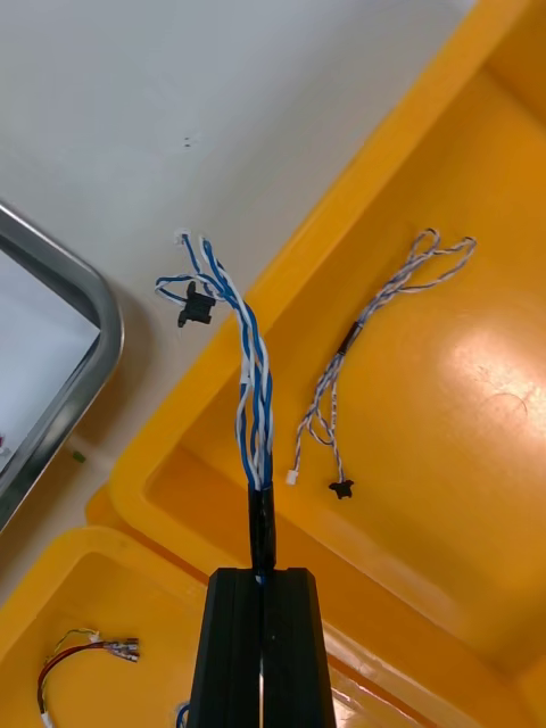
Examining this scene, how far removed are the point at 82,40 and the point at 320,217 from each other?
0.158 metres

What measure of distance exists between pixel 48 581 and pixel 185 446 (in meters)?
0.096

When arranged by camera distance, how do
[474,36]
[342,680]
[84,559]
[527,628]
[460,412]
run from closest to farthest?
[474,36], [84,559], [342,680], [460,412], [527,628]

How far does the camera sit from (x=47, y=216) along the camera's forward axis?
0.239 m

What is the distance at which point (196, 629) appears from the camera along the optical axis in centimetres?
29.7

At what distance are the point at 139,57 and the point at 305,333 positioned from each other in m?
0.166

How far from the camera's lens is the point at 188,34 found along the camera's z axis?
0.730 ft

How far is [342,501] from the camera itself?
0.917 feet

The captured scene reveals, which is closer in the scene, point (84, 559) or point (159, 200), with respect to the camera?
point (84, 559)

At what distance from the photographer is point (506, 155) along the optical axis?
239 mm

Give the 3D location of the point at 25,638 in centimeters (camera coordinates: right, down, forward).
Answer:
(-15.7, 18.2, 29.3)

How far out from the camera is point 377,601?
0.277 m

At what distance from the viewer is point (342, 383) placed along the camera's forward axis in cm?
26.3

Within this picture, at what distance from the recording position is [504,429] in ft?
0.894

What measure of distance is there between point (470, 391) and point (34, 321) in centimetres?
25.3

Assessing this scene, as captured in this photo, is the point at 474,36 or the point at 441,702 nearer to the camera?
the point at 474,36

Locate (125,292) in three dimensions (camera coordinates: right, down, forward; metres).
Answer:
(-0.077, -0.039, 0.249)

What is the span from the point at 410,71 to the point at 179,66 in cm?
11.8

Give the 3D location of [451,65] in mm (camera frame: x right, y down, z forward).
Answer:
(72, -114, 170)

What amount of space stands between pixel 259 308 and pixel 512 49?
6.96 inches

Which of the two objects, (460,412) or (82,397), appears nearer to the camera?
(82,397)

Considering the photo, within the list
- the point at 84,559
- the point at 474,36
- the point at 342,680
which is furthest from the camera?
the point at 342,680

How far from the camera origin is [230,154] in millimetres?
236
